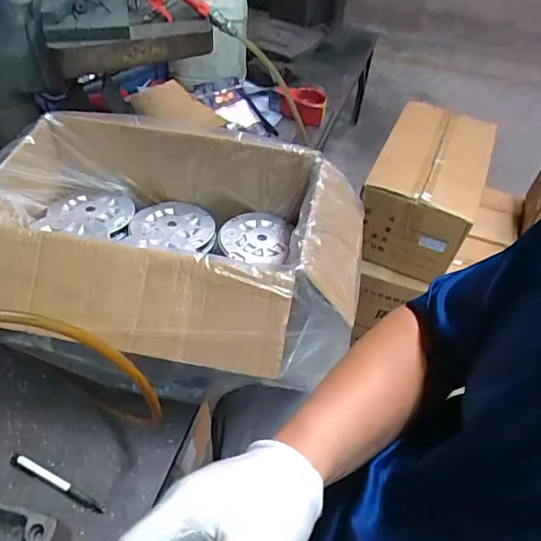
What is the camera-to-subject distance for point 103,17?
72.8 centimetres

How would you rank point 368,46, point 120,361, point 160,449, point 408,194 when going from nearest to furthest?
point 120,361 < point 160,449 < point 408,194 < point 368,46

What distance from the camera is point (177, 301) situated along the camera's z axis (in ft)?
1.831

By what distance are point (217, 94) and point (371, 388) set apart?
88.7 centimetres

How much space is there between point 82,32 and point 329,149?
57.95 inches

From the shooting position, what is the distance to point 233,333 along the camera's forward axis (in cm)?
55.0

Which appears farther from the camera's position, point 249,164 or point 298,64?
point 298,64

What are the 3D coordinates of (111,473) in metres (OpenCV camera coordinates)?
(-0.199, 0.254, 0.592)

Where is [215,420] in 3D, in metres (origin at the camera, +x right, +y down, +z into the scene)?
(-0.083, 0.226, 0.715)

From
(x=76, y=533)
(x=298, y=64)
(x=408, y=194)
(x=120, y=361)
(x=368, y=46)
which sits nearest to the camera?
(x=120, y=361)

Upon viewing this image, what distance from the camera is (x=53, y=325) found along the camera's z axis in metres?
0.415

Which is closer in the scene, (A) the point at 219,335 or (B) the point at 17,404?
(A) the point at 219,335

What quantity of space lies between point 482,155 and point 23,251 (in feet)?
3.246

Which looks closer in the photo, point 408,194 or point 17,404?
point 17,404

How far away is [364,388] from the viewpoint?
368 mm

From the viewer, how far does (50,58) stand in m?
0.709

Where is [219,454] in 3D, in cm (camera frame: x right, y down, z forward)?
(-7.6, 27.5, 70.7)

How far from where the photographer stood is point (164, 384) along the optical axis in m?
0.646

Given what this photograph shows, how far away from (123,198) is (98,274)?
259 millimetres

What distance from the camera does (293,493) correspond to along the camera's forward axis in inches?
10.75

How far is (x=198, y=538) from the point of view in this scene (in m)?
0.242

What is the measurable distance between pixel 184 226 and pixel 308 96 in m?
0.522

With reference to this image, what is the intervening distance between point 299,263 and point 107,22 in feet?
1.628
